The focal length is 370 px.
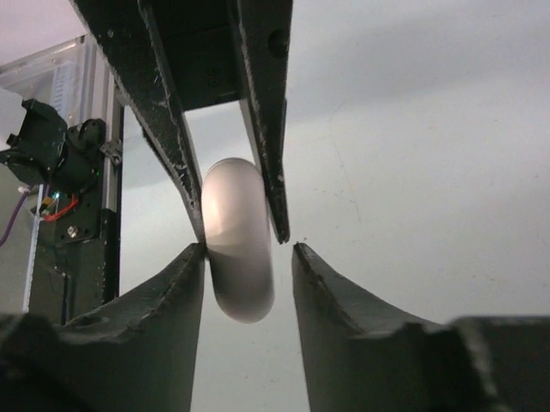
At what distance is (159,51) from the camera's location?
122 mm

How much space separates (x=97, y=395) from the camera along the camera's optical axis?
0.170ft

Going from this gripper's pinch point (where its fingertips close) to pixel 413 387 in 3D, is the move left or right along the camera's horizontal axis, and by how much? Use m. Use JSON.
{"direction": "right", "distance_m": 0.029}

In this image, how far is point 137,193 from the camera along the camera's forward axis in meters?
0.507

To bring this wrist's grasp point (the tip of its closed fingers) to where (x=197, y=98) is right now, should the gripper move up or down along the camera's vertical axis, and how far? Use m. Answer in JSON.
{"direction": "up", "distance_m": 0.066}

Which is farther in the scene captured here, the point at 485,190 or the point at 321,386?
the point at 485,190

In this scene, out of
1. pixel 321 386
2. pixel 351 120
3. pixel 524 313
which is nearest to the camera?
pixel 321 386

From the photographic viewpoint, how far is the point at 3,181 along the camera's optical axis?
0.577 meters

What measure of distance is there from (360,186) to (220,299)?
0.322 m

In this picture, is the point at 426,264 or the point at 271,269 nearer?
the point at 271,269

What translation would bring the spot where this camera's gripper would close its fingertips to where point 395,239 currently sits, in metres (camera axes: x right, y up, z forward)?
(0.139, -0.019, 0.256)

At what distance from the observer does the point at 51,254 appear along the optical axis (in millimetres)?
499

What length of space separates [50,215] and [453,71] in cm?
57.2

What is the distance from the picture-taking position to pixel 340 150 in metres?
0.459

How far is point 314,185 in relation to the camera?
45.0cm

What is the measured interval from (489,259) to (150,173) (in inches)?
16.66

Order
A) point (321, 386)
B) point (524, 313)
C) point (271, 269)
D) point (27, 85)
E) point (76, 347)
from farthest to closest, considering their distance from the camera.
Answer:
1. point (27, 85)
2. point (524, 313)
3. point (271, 269)
4. point (321, 386)
5. point (76, 347)

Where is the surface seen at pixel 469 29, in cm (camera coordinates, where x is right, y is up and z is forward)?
(24.5, 22.3, 48.0)

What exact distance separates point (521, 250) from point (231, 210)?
354 mm

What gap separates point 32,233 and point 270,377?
16.07 inches

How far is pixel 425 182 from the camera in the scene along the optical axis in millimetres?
421

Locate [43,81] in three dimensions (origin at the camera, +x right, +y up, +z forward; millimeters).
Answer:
(-425, 230, 647)

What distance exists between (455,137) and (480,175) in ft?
0.173

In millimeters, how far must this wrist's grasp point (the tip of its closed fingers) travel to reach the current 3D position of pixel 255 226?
17

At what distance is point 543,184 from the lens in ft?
1.287

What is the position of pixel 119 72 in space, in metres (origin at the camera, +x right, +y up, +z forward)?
(-0.052, 0.045, 0.121)

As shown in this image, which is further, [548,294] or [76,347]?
[548,294]
